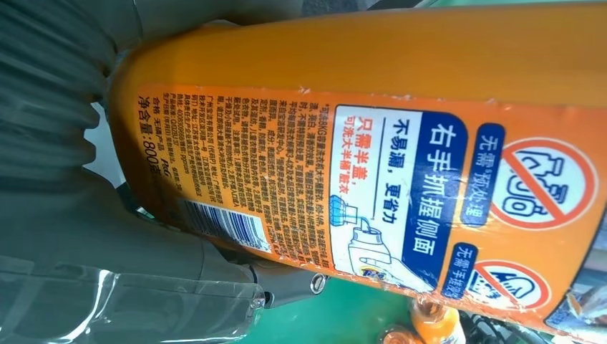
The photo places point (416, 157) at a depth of 6 cm.
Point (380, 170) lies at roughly 7 cm from the camera.
